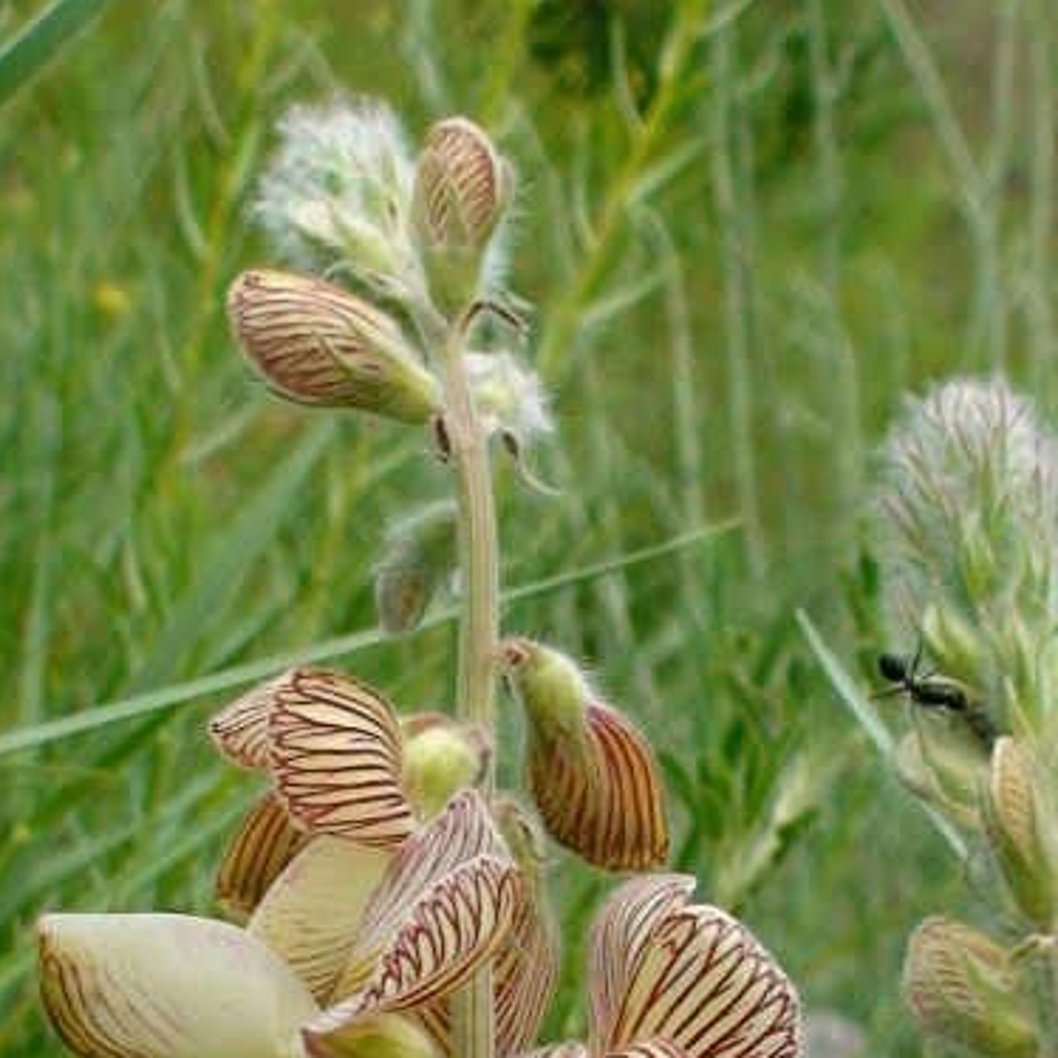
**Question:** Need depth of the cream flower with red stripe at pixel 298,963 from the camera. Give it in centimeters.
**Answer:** 24.6 centimetres.

